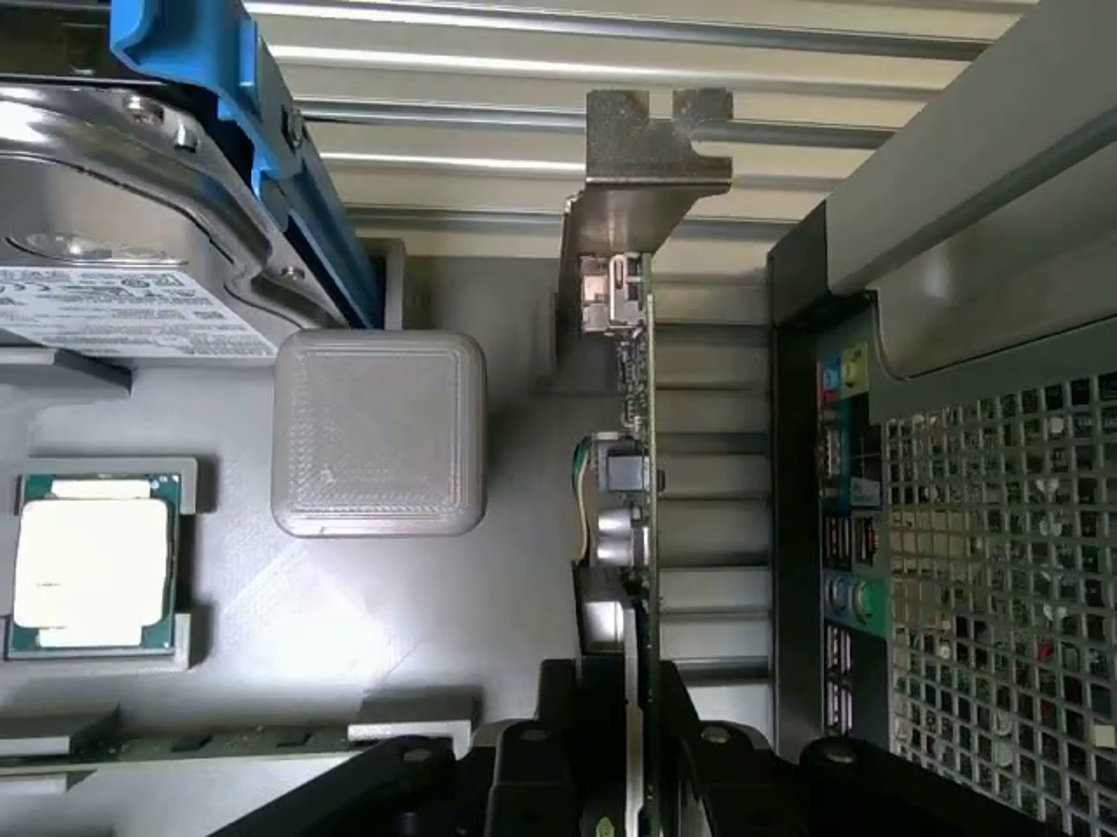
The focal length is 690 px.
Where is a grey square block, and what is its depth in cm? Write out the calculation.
Location: (381, 435)
Edge pixels: (272, 432), (485, 436)
Span in pixels = √((485 - 272)² + (436 - 432)²) = 213 px
Real span ≈ 2.8 cm
Depth = focal length · real span / span in pixels = 690 · 2.8 / 213 = 9.1 cm
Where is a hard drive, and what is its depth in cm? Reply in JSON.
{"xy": [105, 229], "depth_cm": 11.4}
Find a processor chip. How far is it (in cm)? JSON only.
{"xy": [96, 565], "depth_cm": 20.2}
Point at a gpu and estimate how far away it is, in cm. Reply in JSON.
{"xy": [629, 473], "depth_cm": 13.1}
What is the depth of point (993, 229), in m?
0.159
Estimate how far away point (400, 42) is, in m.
0.254
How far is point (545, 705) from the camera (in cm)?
11.2
